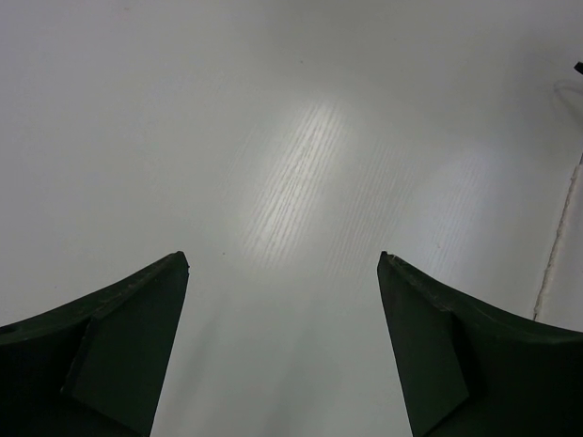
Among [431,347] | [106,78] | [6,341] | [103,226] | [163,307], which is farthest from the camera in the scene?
[106,78]

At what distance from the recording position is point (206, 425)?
1.143 ft

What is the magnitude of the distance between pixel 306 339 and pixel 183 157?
227mm

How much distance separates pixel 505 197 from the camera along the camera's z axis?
407 millimetres

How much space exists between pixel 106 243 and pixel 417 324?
13.66 inches

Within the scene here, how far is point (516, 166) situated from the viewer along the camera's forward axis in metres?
0.414

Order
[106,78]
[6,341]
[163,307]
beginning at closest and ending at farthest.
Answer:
[6,341], [163,307], [106,78]

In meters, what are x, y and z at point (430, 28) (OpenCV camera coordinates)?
(0.167, -0.229, 0.437)

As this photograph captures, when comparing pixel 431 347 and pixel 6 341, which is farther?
pixel 431 347

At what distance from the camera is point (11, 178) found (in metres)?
0.375

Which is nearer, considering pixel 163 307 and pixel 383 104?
pixel 163 307

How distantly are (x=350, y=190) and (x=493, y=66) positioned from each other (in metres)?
0.239

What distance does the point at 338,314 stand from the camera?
0.374 meters

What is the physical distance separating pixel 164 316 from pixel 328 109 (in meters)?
0.335

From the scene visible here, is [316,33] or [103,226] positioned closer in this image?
[103,226]

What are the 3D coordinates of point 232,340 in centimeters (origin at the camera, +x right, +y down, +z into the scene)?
(-5.8, 12.0, 36.3)

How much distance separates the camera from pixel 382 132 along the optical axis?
41.0cm

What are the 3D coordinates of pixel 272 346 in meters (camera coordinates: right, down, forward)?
(-0.019, 0.126, 0.364)

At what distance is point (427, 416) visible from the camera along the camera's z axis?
96 mm

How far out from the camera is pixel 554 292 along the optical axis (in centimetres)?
38.7

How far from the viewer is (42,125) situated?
0.386 meters

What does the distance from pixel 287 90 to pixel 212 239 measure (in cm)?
18.4

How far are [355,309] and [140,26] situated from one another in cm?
39.0
